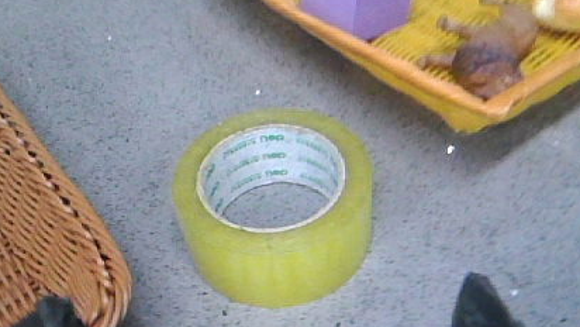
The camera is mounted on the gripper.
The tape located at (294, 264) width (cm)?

10.3 centimetres

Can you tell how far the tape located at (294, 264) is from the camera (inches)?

13.8 inches

